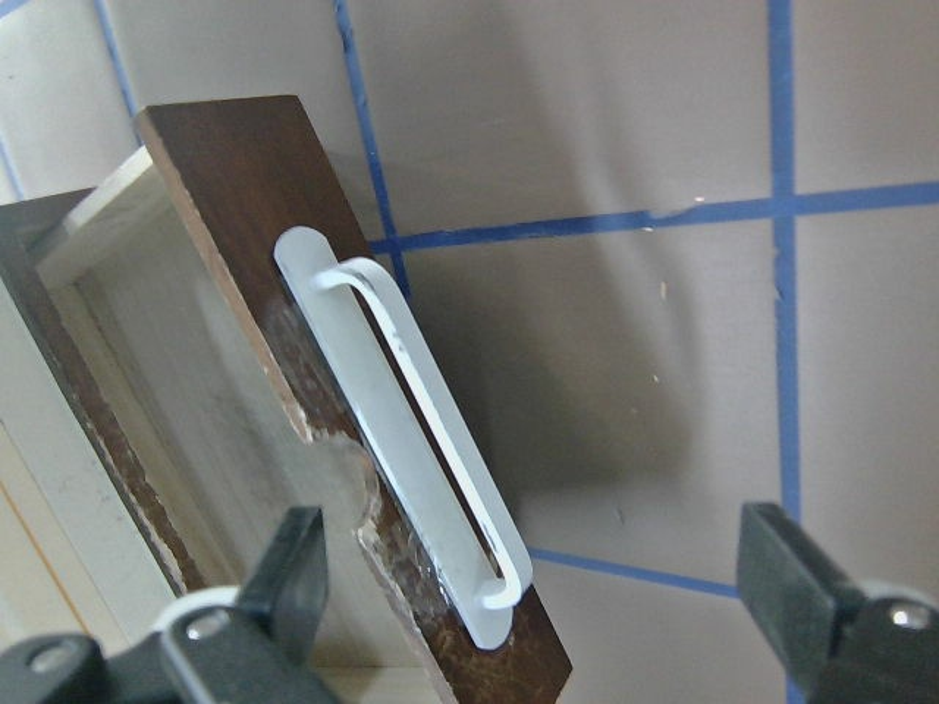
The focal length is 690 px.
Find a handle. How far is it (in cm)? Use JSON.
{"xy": [320, 282], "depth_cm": 27.4}
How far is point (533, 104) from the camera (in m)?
0.362
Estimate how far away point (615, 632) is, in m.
0.483
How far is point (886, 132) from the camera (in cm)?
28.5
